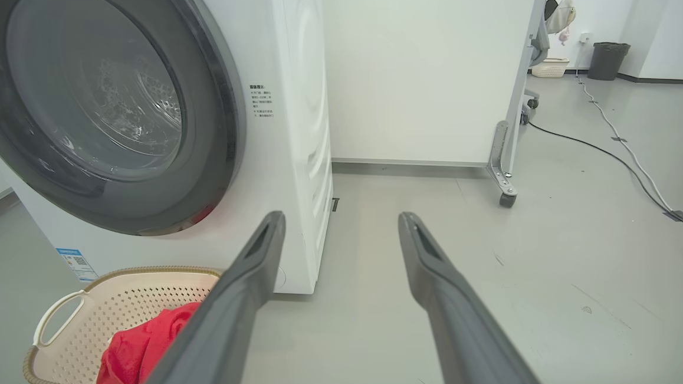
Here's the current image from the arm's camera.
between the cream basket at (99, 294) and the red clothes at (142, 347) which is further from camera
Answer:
The cream basket is deeper.
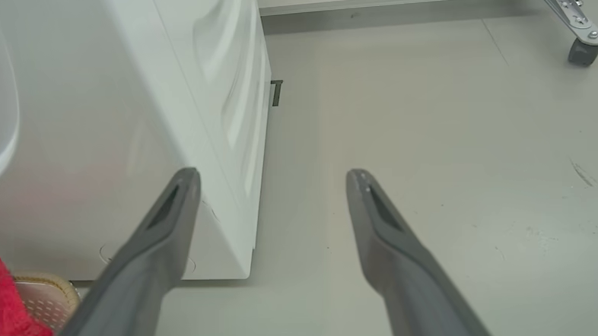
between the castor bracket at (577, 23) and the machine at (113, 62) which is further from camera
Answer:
The castor bracket is deeper.
